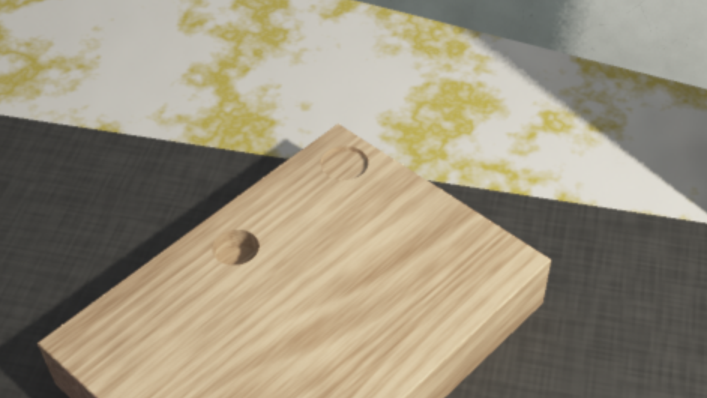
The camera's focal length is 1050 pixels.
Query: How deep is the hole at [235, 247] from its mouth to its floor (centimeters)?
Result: 1.2
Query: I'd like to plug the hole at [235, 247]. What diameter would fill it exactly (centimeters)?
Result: 2.1
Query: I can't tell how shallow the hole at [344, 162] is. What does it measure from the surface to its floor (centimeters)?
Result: 0.3
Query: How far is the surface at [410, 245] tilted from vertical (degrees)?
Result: 90
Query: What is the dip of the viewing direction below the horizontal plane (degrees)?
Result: 47
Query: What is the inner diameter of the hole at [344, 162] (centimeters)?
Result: 2.3
